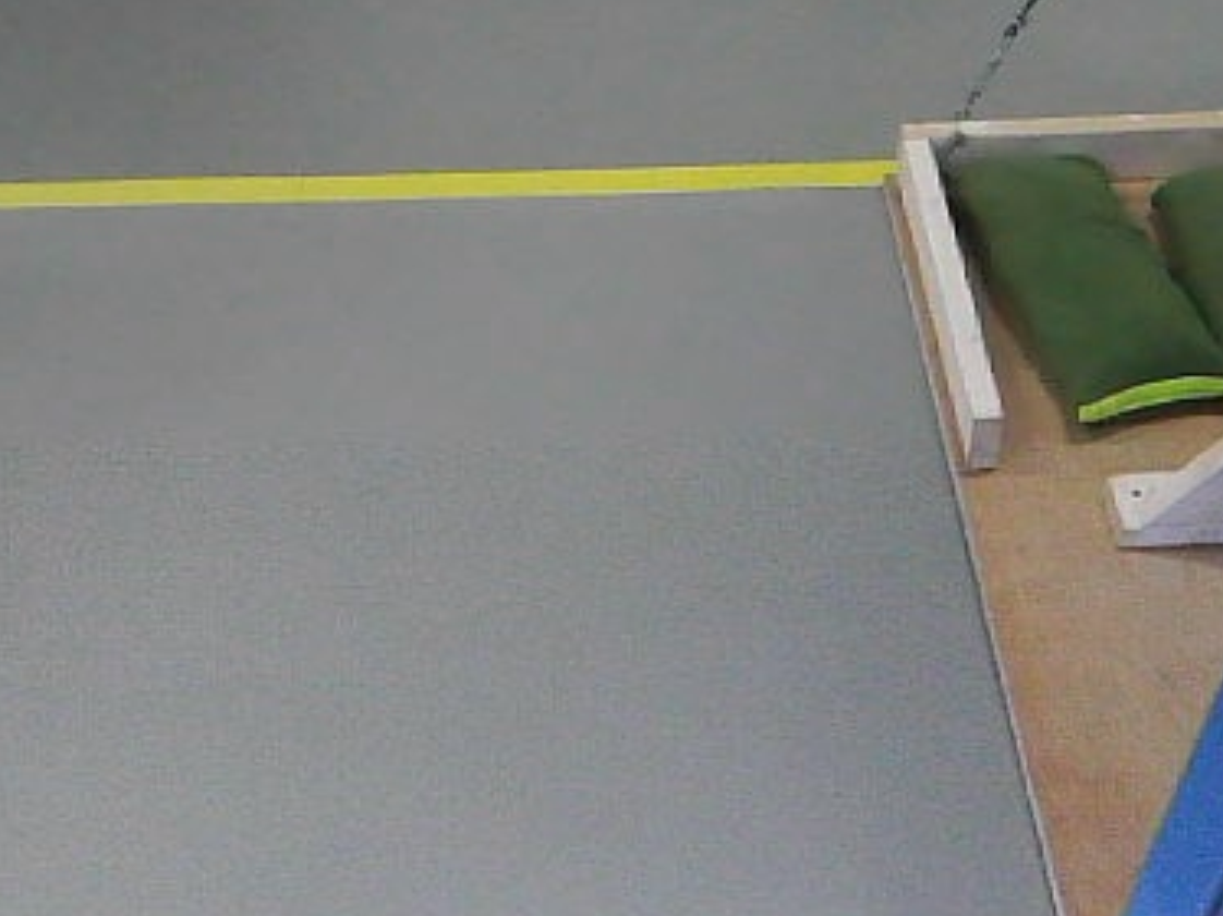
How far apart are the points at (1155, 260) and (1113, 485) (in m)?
0.381
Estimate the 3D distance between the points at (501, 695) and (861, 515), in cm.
44.6
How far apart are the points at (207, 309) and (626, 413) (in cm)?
59.7
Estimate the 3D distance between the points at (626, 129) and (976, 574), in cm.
88.7
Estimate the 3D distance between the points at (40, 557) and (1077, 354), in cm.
116.6
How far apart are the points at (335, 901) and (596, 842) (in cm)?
24.1
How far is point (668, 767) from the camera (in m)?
1.544
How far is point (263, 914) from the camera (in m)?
1.447
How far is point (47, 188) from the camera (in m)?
2.185
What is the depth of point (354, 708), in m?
1.573
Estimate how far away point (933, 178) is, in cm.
201.1
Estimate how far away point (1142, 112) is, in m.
2.119
